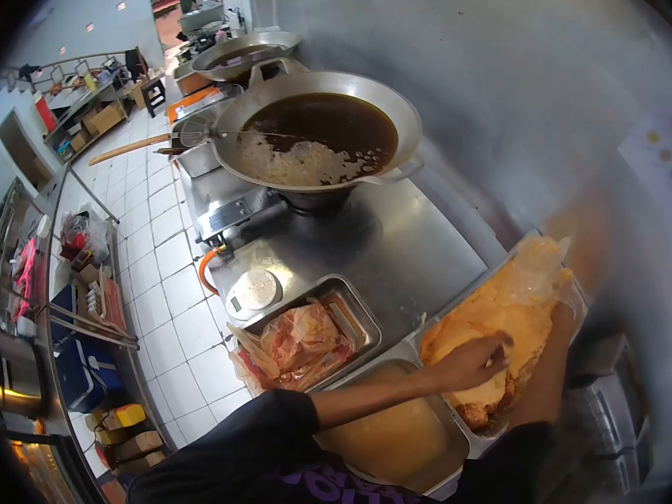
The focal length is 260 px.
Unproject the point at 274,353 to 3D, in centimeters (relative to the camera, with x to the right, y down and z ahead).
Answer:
(-14.6, 23.5, 55.6)

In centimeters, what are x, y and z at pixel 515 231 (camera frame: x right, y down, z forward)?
(59.0, -6.9, 70.1)

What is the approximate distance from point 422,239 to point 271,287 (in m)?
0.446

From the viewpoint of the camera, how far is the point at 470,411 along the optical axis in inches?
16.22

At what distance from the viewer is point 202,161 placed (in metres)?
0.753

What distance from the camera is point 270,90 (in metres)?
0.632

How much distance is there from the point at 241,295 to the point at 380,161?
0.466 m

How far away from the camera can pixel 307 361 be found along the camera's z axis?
0.581 meters

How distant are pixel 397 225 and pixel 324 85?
489 millimetres

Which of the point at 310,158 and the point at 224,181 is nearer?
the point at 310,158

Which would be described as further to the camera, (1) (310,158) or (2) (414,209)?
(2) (414,209)

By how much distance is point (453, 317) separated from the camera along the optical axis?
58.8 cm

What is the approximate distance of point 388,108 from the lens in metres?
0.627

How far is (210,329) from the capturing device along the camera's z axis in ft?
4.553

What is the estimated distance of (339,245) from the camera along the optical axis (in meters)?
0.742

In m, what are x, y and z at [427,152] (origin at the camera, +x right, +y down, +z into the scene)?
(0.327, -0.360, 0.842)

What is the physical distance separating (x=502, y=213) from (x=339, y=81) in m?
0.670

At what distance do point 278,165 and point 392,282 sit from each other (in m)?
0.416

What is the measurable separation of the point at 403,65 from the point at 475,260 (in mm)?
754

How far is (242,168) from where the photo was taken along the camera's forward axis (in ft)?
1.797
